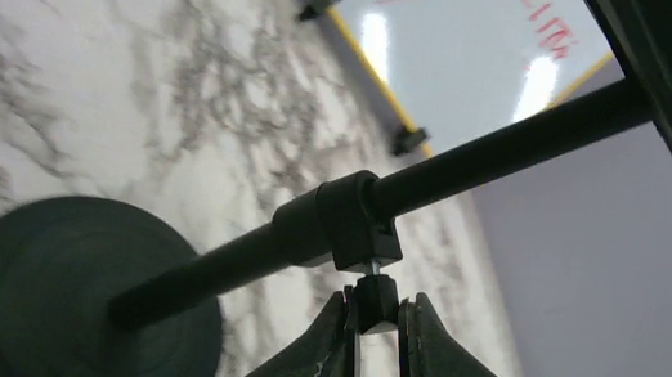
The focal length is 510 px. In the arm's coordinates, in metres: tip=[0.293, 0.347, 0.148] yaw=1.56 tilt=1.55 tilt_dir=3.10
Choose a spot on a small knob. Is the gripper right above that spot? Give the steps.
Small knob: pixel (372, 303)
Spot straight below the gripper: (384, 305)
Gap right in the picture ≈ -0.013 m
Gap up in the picture ≈ -0.008 m
Picture right, in the arm's axes = (cos(yaw), sin(yaw)) = (cos(1.56), sin(1.56)) = (0.011, 1.000)
Picture up, in the arm's axes = (-sin(yaw), cos(yaw)) = (-1.000, 0.011)
Move = gap right * picture right + gap up * picture up = -0.013 * (0.011, 1.000) + (-0.008) * (-1.000, 0.011) = (0.008, -0.013) m
New position = tip + move = (0.293, 0.347) + (0.008, -0.013) = (0.301, 0.334) m
Length of the move = sqrt(0.008^2 + (-0.013)^2) = 0.015 m
Lined up (within 0.02 m)? 0.015 < 0.02, so yes
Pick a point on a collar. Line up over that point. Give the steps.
Collar: pixel (350, 221)
Spot straight below the gripper: (384, 305)
Gap right in the picture ≈ -0.027 m
Gap up in the picture ≈ 0.009 m
Picture right, in the arm's axes = (cos(yaw), sin(yaw)) = (cos(1.56), sin(1.56)) = (0.011, 1.000)
Picture up, in the arm's axes = (-sin(yaw), cos(yaw)) = (-1.000, 0.011)
Move = gap right * picture right + gap up * picture up = -0.027 * (0.011, 1.000) + 0.009 * (-1.000, 0.011) = (-0.009, -0.027) m
New position = tip + move = (0.293, 0.347) + (-0.009, -0.027) = (0.284, 0.320) m
Length of the move = sqrt((-0.009)^2 + (-0.027)^2) = 0.028 m
Lined up before moving (within 0.02 m)? 0.028 >= 0.02, so no
